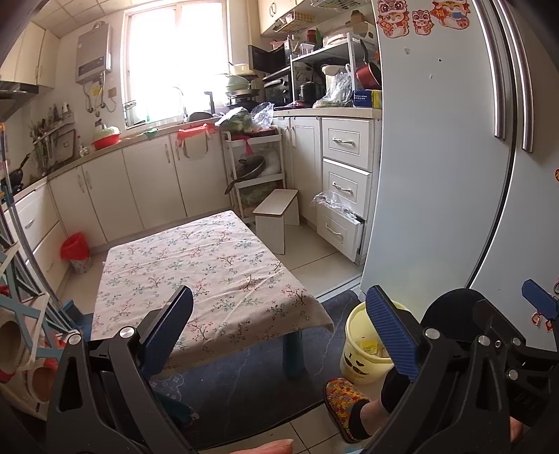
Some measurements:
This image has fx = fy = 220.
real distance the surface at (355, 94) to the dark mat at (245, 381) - 1267 mm
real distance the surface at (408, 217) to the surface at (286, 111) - 1029 mm
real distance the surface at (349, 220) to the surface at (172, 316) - 946 mm
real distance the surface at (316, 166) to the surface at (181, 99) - 1429 mm
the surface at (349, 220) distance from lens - 950 mm
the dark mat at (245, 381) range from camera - 603 mm
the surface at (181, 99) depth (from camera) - 1558 mm
